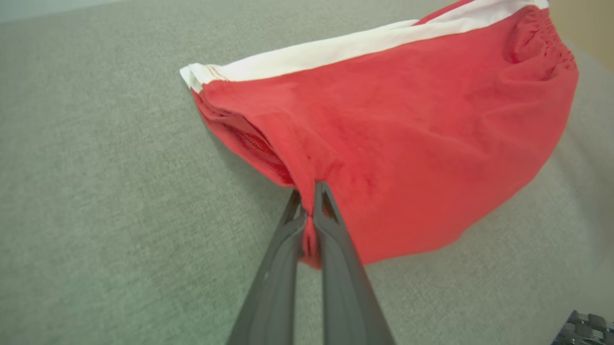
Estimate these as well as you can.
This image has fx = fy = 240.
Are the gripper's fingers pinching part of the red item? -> Yes, between their tips.
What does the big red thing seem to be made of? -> It seems to be made of soft, thin fabric.
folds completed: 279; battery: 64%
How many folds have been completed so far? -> 279 folds
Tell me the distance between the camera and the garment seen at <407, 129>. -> 16.0 cm
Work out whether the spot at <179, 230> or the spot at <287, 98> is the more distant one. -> the spot at <287, 98>
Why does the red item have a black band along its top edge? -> The band is white, not black.
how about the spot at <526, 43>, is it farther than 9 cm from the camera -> yes
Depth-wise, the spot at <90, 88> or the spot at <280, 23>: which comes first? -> the spot at <90, 88>
